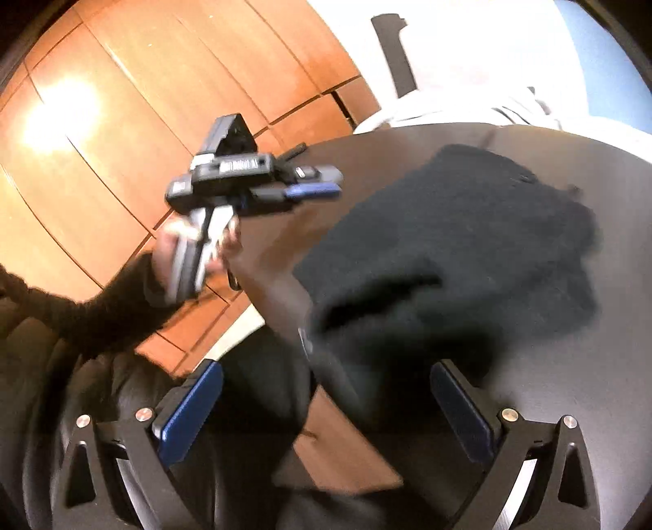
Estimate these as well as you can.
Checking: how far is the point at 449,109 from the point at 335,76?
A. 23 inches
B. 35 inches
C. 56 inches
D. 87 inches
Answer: B
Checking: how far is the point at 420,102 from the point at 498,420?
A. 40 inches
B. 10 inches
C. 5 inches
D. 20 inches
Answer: A
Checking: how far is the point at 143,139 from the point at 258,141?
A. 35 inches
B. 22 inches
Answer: B
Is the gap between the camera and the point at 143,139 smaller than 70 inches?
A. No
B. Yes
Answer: B
